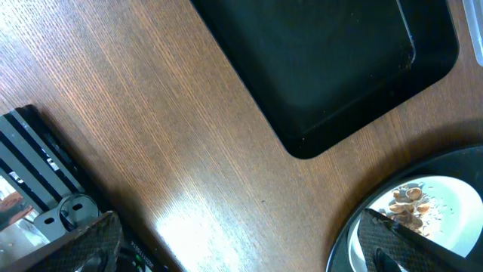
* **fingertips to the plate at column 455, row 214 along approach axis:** 185 millimeters
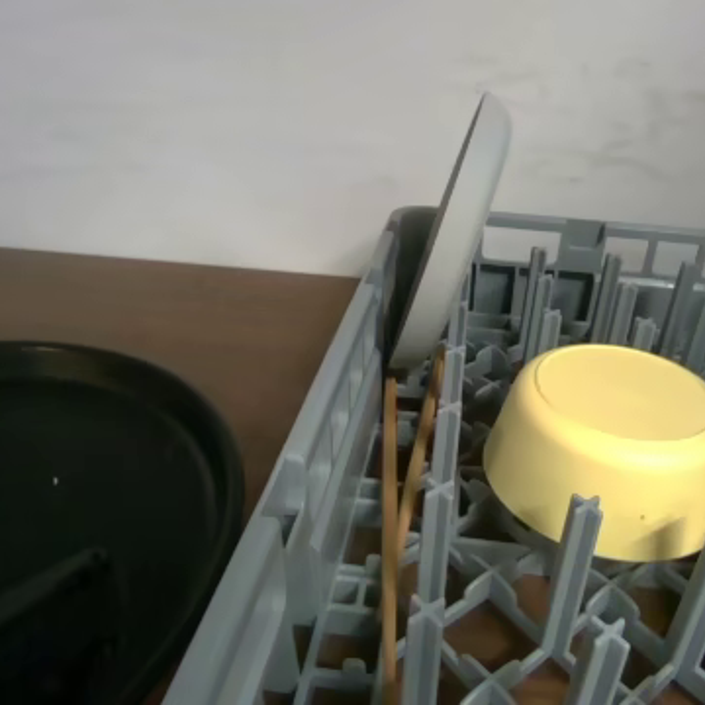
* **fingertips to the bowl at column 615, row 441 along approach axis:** 148 millimeters
